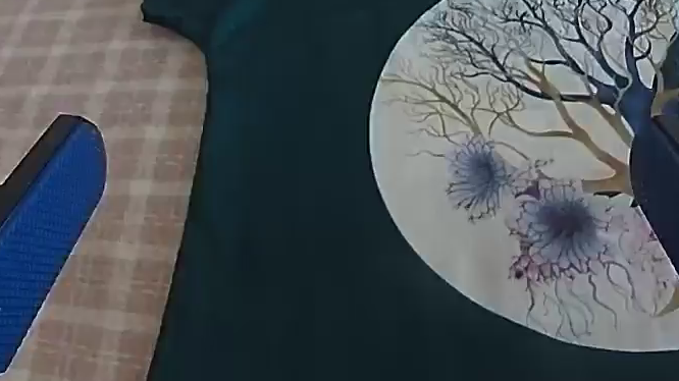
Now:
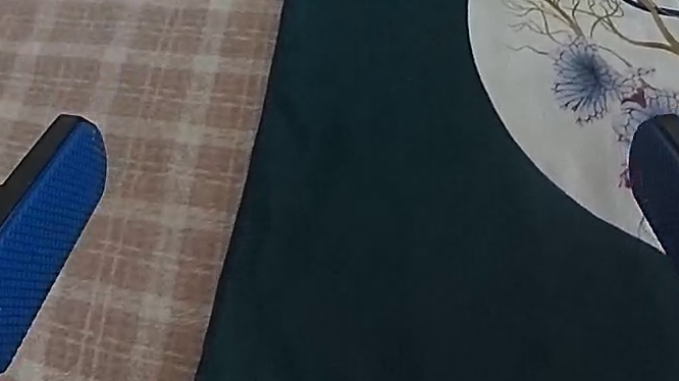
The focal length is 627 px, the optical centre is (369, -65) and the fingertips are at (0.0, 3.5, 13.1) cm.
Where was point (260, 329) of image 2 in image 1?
out of view
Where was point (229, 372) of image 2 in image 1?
out of view
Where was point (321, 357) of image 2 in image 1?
out of view
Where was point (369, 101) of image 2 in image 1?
[277, 214]
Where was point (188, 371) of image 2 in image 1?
out of view
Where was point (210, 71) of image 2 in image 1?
[144, 195]
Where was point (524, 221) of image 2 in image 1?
[414, 316]
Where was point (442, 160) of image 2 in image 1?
[340, 264]
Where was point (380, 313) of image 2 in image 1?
out of view
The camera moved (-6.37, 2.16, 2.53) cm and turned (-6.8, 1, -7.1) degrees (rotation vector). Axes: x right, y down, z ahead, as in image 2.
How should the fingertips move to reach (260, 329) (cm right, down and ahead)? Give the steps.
Same point in image 1: out of view, so can't triangulate
Estimated depth: about 18.9 cm
Right of the camera: about -3.9 cm
Down from the camera: about 14.0 cm
Offset = (right, down, depth) - fingertips = (-3.9, 14.0, 18.9) - (0.0, 3.5, 13.1) = (-3.9, 10.5, 5.8) cm
Is that point where the fingertips would close? no
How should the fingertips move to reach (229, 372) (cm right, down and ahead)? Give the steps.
Same point in image 1: out of view, so can't triangulate
Estimated depth: about 17.5 cm
Right of the camera: about -4.8 cm
Down from the camera: about 15.2 cm
Offset = (right, down, depth) - fingertips = (-4.8, 15.2, 17.5) - (0.0, 3.5, 13.1) = (-4.8, 11.7, 4.4) cm
Is that point where the fingertips would close? no
